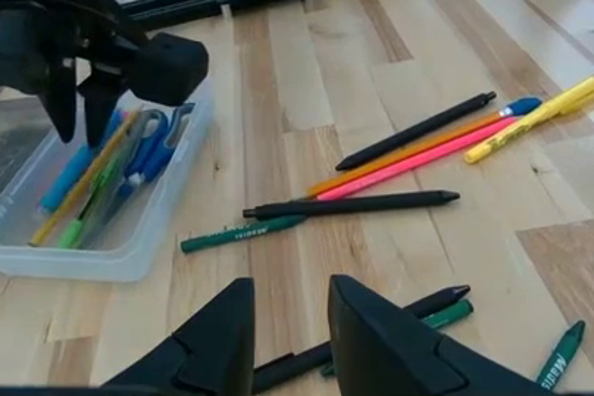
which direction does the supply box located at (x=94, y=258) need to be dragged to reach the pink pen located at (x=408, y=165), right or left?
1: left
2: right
2
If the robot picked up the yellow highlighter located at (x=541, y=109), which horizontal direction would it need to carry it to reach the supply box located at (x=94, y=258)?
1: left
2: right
1
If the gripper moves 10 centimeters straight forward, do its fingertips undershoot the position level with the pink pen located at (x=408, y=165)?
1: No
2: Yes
2
